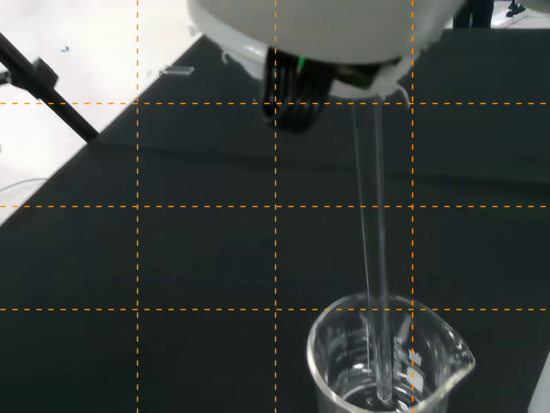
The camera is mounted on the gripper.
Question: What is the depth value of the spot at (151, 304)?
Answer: around 40.7 cm

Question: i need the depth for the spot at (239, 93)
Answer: around 64.8 cm

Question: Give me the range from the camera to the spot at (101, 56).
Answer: around 263.1 cm

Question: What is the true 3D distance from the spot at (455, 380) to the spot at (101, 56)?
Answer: around 271.6 cm

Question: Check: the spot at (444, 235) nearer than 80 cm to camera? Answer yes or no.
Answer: yes

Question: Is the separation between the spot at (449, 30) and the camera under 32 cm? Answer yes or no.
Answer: no

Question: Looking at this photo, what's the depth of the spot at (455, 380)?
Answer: around 22.6 cm

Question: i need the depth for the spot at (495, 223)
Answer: around 42.2 cm

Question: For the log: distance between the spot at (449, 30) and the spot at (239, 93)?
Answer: around 29.7 cm

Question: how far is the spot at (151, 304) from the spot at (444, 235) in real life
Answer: around 23.7 cm

